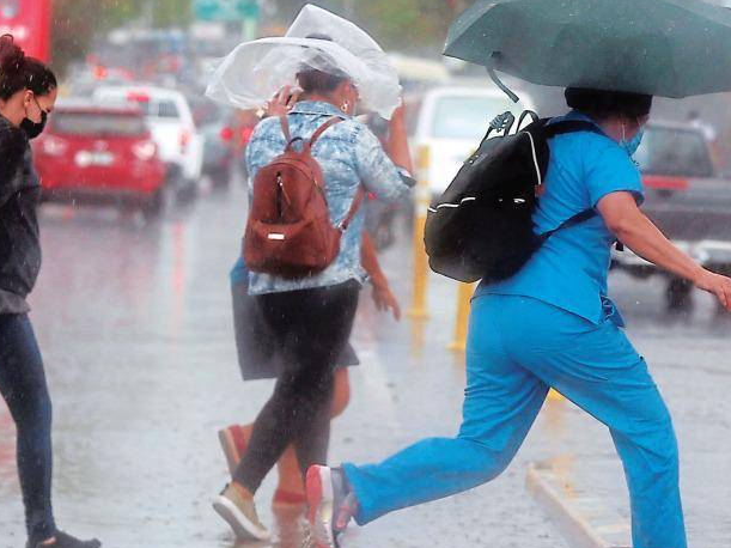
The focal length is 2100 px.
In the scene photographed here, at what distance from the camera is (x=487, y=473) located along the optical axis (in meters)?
6.17

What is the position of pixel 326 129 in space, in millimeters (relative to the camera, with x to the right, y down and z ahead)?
(-140, -510, 7424)

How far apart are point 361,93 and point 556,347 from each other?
83.5 inches

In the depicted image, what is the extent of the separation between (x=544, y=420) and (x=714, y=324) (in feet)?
21.1

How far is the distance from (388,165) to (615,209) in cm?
177

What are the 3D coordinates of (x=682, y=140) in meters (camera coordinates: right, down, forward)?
(2.99, -1.26, 19.75)

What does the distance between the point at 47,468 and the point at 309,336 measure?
1.04 m

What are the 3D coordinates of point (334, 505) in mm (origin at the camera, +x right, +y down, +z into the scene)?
(-93, 689, 6252)

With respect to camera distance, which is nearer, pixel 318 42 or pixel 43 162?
pixel 318 42

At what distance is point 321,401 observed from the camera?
25.2 feet

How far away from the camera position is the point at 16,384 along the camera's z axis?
7.05 metres

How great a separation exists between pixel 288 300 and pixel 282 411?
0.42 metres

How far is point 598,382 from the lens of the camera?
5969mm

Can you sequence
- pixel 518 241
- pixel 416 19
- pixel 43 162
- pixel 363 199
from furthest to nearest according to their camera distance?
pixel 416 19
pixel 43 162
pixel 363 199
pixel 518 241

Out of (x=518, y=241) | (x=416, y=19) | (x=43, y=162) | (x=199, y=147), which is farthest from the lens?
(x=416, y=19)

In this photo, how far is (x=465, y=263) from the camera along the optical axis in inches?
234

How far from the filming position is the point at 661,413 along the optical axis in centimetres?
604

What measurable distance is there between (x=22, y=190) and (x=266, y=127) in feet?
3.23

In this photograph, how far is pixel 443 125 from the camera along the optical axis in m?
27.4

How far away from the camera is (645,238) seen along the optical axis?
5.80m

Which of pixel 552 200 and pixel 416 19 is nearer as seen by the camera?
pixel 552 200

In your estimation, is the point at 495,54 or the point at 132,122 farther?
the point at 132,122

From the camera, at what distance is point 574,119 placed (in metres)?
6.07
